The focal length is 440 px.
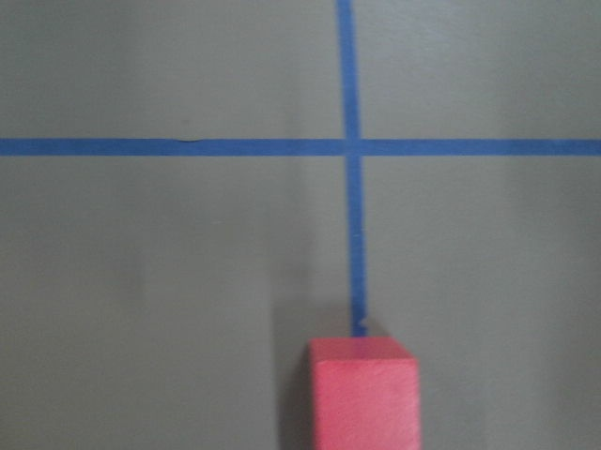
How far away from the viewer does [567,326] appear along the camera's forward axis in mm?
261

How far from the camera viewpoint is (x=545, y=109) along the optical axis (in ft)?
0.856

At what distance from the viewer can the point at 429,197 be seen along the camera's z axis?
258mm

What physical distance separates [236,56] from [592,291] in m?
0.254

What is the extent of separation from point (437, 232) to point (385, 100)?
0.083 meters

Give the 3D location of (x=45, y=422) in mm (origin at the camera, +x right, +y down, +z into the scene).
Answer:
(-146, 112, 248)

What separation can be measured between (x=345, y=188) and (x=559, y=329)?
0.504ft

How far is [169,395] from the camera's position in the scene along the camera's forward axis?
9.86 inches

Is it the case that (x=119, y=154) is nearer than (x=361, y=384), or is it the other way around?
(x=361, y=384)

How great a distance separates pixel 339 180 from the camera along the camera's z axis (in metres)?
0.256

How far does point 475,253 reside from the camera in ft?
0.848

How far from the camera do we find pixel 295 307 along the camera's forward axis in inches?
9.99

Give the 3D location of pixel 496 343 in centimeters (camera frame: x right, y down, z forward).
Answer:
(11.6, 7.0, 25.9)

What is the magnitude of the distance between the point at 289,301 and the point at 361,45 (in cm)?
15.6

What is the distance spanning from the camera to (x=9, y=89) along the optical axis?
248 millimetres

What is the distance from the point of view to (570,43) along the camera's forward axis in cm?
26.2

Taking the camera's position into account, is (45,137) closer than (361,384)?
No

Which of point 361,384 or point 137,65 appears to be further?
point 137,65

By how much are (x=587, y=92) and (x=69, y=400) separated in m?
0.355

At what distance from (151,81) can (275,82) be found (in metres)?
0.071

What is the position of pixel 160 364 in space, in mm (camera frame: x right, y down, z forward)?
(-81, 79, 250)
